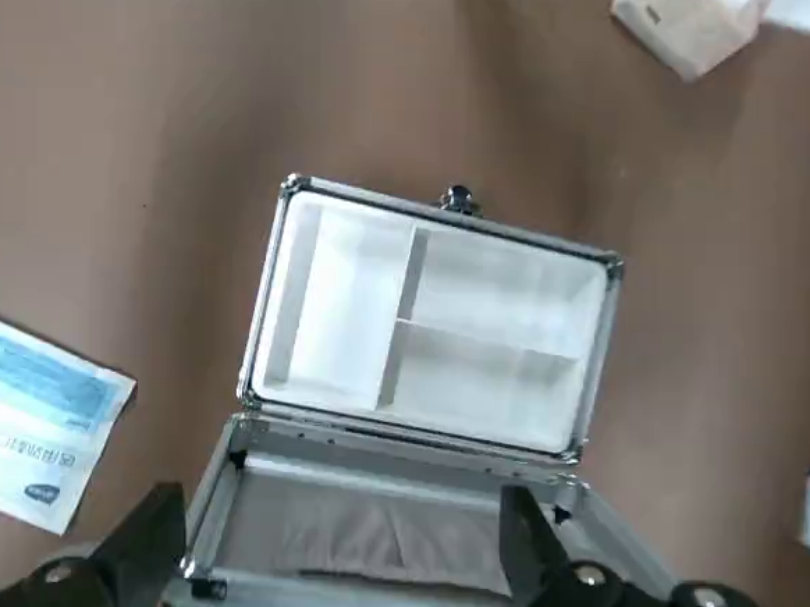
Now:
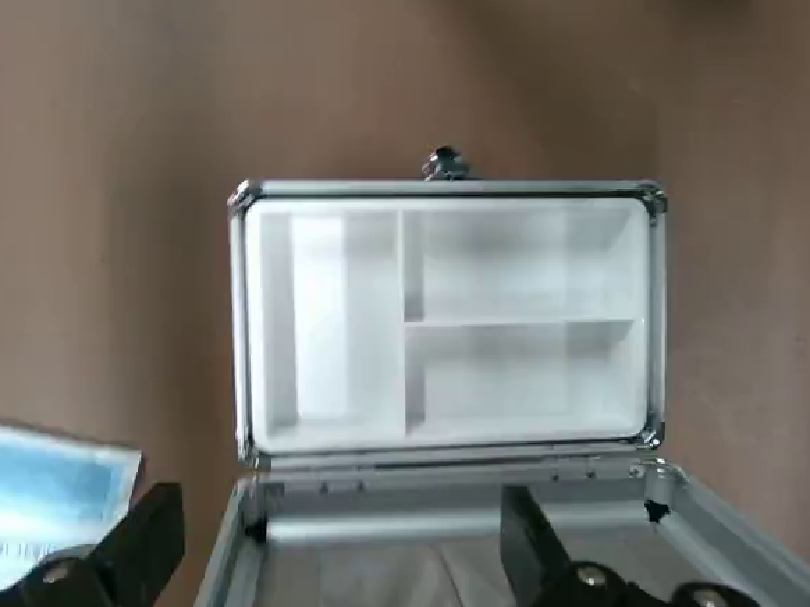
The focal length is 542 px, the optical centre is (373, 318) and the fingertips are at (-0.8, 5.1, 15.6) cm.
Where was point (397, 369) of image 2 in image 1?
[380, 355]
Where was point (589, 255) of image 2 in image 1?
[554, 300]
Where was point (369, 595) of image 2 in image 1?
[325, 522]
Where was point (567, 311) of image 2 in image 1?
[527, 341]
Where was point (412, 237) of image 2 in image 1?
[418, 251]
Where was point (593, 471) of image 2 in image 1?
[519, 472]
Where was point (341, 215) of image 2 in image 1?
[366, 218]
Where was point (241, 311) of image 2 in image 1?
[268, 276]
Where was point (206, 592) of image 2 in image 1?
[198, 499]
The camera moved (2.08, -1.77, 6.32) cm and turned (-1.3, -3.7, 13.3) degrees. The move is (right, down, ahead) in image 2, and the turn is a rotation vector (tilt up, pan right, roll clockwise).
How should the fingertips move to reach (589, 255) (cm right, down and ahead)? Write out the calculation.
Match in image 1: (554, 300)
Lens distortion: small
With the camera's turn undone = (554, 300) rotated by (1.3, 3.7, -13.3) degrees = (583, 241)
Shift in y = 241 - 255 = -14 px
Pixels from centre = 241 - 318 = -77 px
Depth = (focal length * move down - pixels from centre * move ahead) / shift = (542 * (-1.77) - (-77) * 6.32) / (-14) = (-959.34 - (-486.64)) / (-14) = -472.7 / (-14) = 33.8 cm
Right of the camera = (x - centre x) * depth / focal length = (589 - 373) * 33.8 / 542 = 13.5 cm
Down from the camera = (y - centre y) * depth / focal length = (255 - 318) * 33.8 / 542 = -3.9 cm
From the fingertips = (right, down, depth) - fingertips = (13.5, -3.9, 33.8) - (-0.8, 5.1, 15.6) = (14.3, -9.0, 18.2) cm
Would the fingertips close on that exact spot? no
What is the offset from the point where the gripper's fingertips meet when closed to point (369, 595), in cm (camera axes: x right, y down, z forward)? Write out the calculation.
Match in image 1: (325, 522)
Lens distortion: small
With the camera's turn undone = (325, 522) rotated by (1.3, 3.7, -13.3) degrees = (406, 509)
Shift in y = 509 - 595 = -86 px
Pixels from centre = 509 - 318 = 191 px
Depth = (focal length * move down - pixels from centre * move ahead) / shift = (542 * (-1.77) - 191 * 6.32) / (-86) = (-959.34 - 1207.12) / (-86) = -2166.46 / (-86) = 25.2 cm
Right of the camera = (x - centre x) * depth / focal length = (369 - 373) * 25.2 / 542 = -0.2 cm
Down from the camera = (y - centre y) * depth / focal length = (595 - 318) * 25.2 / 542 = 12.9 cm
From the fingertips = (right, down, depth) - fingertips = (-0.2, 12.9, 25.2) - (-0.8, 5.1, 15.6) = (0.6, 7.8, 9.6) cm
Would the fingertips close on that exact spot? no
